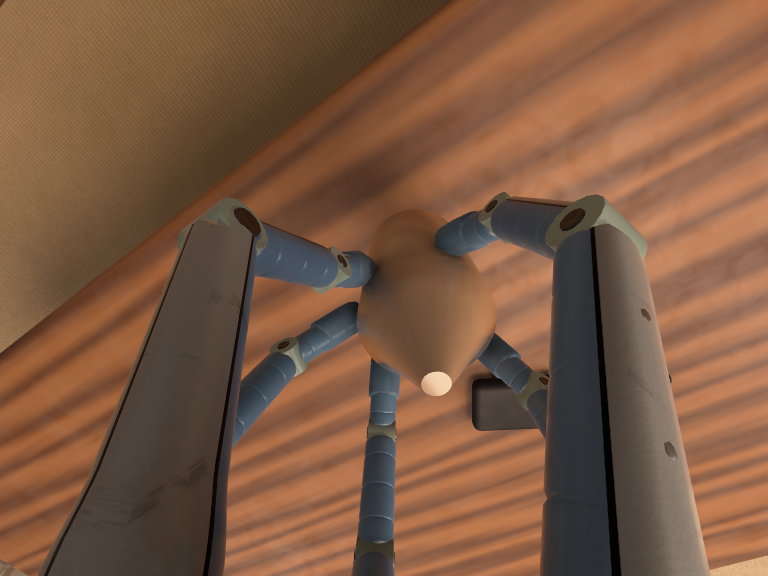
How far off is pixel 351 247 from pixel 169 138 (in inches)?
23.26

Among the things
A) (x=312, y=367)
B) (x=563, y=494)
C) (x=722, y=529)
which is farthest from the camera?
(x=722, y=529)

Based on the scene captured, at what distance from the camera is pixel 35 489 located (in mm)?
462

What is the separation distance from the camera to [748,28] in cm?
22.9

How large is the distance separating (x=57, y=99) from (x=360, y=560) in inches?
36.08

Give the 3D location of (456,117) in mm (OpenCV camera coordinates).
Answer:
(52, -123, 259)

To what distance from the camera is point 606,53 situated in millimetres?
238

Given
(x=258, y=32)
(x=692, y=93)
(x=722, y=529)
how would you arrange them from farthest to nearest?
(x=258, y=32) > (x=722, y=529) > (x=692, y=93)

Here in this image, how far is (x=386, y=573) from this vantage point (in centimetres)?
11.8

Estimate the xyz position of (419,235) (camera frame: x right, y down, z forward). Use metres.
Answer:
(0.017, -0.025, 0.171)

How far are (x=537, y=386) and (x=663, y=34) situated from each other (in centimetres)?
25.2

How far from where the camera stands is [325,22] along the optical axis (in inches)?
23.36

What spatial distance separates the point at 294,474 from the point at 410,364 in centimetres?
37.7

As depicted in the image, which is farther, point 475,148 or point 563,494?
point 475,148

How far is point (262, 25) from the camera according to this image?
0.599 meters

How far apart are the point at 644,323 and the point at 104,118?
2.941 feet

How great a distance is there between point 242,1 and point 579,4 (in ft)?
1.908

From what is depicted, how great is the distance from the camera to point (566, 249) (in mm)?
69

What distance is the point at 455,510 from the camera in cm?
43.8

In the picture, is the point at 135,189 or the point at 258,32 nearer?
the point at 258,32

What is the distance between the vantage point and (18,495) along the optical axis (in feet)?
1.537

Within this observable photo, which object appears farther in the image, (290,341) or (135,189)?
(135,189)

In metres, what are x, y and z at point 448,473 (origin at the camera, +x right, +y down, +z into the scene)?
(0.074, 0.213, 0.412)
